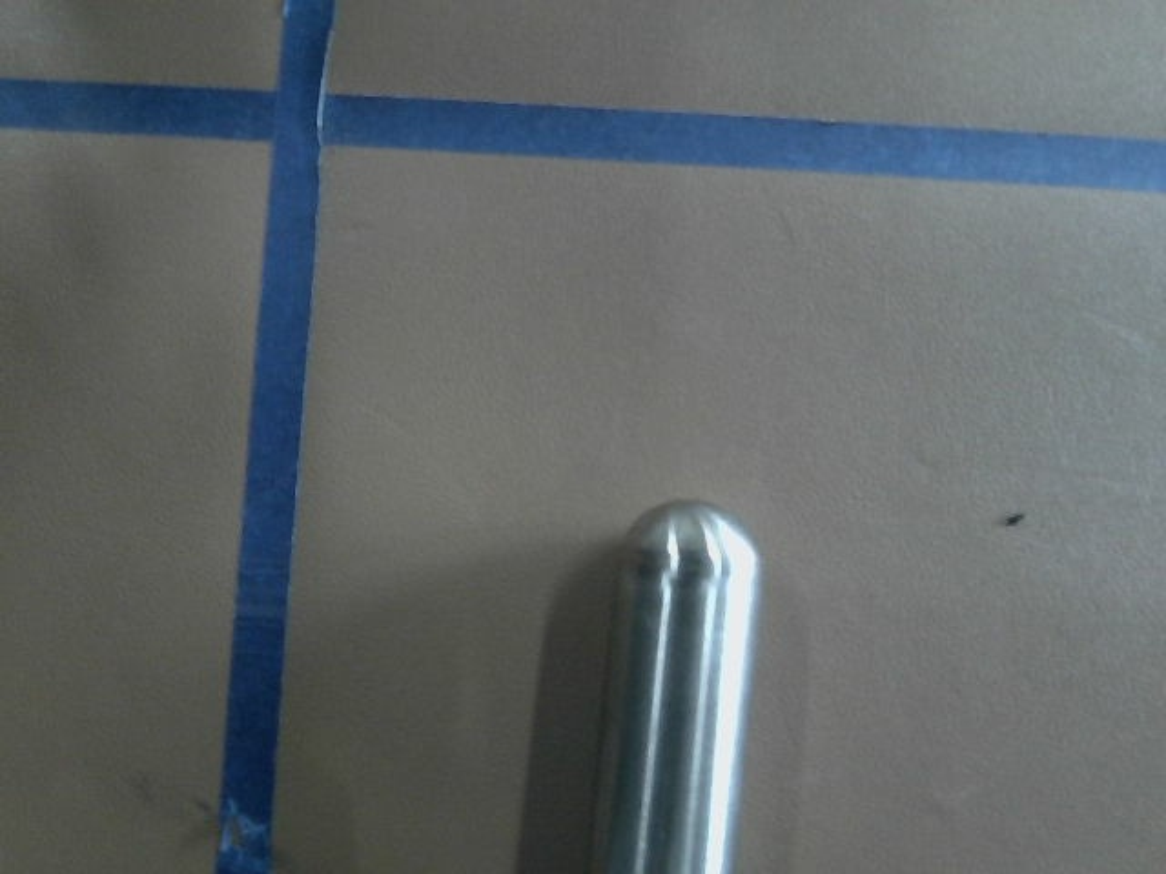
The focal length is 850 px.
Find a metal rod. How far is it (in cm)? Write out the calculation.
Position in the image: (685, 596)
Endpoints: (609, 684), (745, 697)
Apparent size = sqrt((745 - 609)**2 + (697 - 684)**2) = 137 px
True size ~ 2.3 cm
Depth = focal length * true size / apparent size = 850 * 2.3 / 137 = 14.3 cm
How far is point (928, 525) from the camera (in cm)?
15.4
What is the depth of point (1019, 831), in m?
0.151
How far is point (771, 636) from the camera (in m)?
0.153
